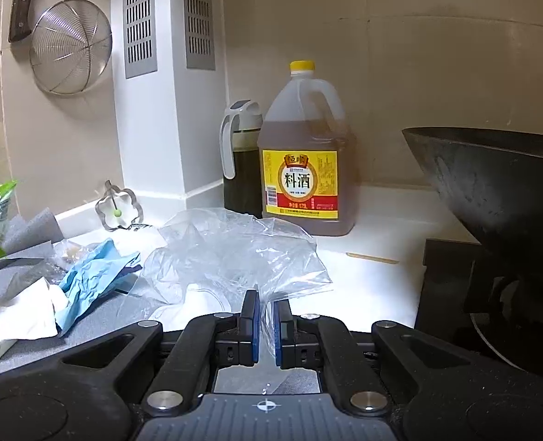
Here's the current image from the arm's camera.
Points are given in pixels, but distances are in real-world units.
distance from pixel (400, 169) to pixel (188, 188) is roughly 13.4 inches
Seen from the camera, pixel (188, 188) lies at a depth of 21.7 inches.
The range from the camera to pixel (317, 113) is 18.1 inches.
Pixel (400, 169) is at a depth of 20.6 inches.
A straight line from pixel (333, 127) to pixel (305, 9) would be 9.0 inches long.
